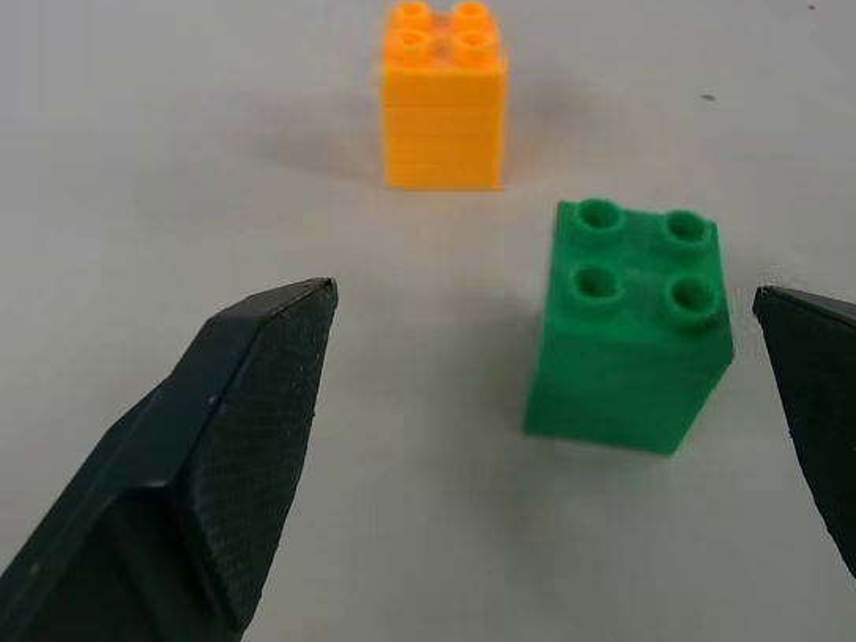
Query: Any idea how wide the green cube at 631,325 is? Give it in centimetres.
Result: 3.1 centimetres, roughly.
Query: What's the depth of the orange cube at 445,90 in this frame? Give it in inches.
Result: I'd estimate 6.2 inches.
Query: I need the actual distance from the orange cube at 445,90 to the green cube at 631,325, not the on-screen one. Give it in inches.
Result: My estimate is 3.4 inches.
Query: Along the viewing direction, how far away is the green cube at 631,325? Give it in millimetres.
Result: It's roughly 104 millimetres from the lens.
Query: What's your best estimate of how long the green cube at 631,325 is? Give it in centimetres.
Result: I'd guess 4.6 centimetres.
